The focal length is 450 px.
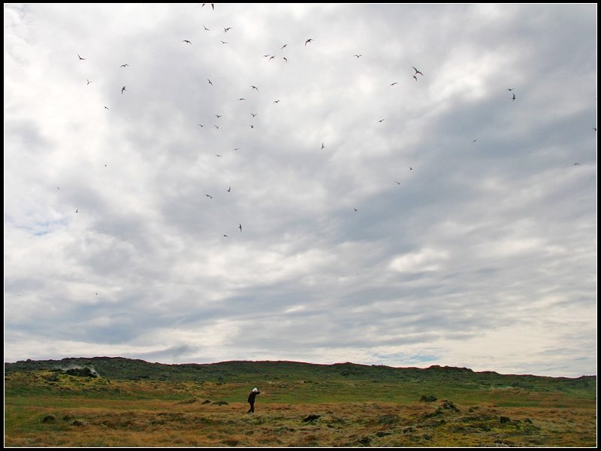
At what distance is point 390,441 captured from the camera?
936 inches

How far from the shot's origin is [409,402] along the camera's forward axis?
56.7 m

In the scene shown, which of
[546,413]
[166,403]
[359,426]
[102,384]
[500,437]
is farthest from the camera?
[102,384]

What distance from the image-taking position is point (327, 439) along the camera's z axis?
25203mm

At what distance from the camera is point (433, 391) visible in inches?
3105

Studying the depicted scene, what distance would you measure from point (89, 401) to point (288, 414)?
32737mm

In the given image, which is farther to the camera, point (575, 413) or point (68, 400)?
point (68, 400)

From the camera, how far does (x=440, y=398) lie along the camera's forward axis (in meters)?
66.4

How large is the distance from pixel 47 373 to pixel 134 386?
46.9 ft

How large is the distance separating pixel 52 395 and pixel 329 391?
4231 cm

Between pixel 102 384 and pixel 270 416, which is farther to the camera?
pixel 102 384

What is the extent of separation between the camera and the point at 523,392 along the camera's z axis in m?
74.2

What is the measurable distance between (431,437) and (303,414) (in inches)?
536

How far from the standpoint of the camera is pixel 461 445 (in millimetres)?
22484

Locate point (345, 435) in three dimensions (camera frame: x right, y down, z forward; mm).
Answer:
(2670, 12334, 26219)

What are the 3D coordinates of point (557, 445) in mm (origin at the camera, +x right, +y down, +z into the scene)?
(12944, 11054, 22453)

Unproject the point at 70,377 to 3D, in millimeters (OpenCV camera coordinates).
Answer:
(-37499, 24775, 72688)

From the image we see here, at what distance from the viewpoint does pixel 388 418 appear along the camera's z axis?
100.0 feet

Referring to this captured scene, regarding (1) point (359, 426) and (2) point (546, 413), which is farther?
(2) point (546, 413)

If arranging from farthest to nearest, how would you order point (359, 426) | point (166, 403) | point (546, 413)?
1. point (166, 403)
2. point (546, 413)
3. point (359, 426)

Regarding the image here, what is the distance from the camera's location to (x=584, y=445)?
2230cm

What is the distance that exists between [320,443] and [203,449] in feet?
20.1

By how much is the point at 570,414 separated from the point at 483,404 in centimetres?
1569
